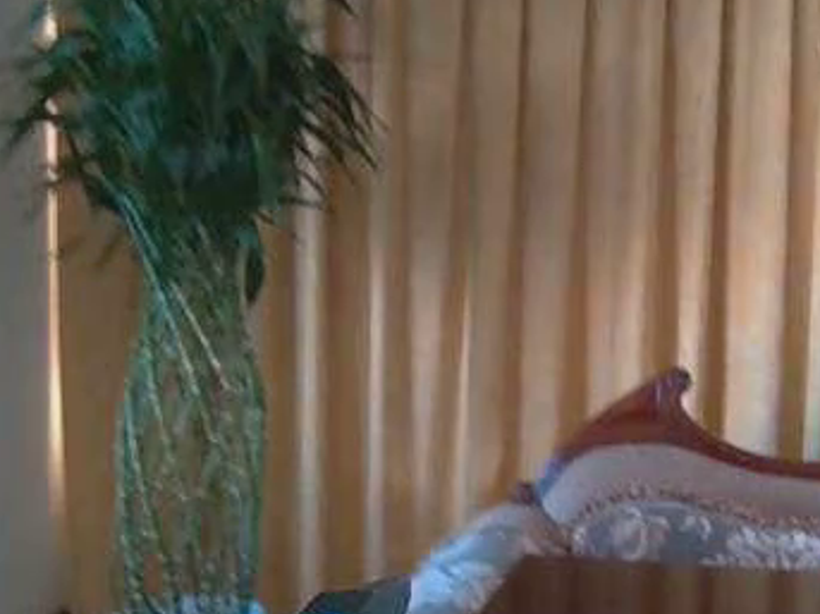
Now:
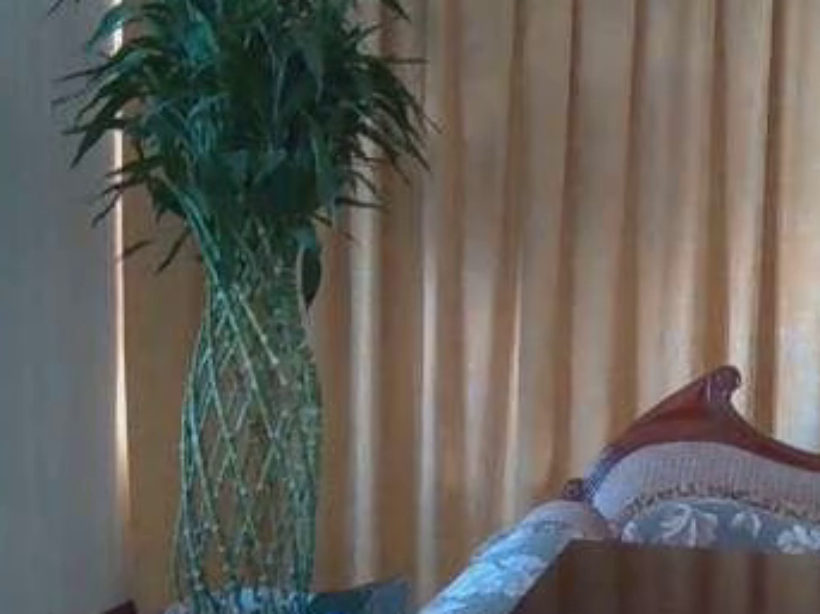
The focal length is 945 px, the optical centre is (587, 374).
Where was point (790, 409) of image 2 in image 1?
[739, 411]
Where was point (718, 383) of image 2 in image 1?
[668, 385]
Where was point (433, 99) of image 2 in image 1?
[380, 96]
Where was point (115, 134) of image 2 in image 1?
[48, 128]
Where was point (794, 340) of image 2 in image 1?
[744, 342]
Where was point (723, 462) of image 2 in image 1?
[673, 464]
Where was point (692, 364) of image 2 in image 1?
[641, 366]
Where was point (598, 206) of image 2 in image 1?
[548, 207]
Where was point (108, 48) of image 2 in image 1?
[40, 40]
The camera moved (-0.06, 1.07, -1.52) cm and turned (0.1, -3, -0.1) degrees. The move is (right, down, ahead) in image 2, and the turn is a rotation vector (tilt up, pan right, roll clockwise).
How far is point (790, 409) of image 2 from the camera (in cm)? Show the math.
Match in image 1: (739, 411)
Lens distortion: small
Corrected for the turn = (739, 411) rotated by (-0.1, 3, 0.1) degrees = (790, 413)
Shift in y = 413 − 409 = 4 px, too small to triangulate
Estimated depth ≈ 251.9 cm
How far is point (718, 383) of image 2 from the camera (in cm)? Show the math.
Match in image 1: (668, 385)
Lens distortion: small
Corrected for the turn = (668, 385) rotated by (-0.1, 3, 0.1) degrees = (718, 387)
Shift in y = 387 − 383 = 4 px, too small to triangulate
Estimated depth ≈ 202.9 cm
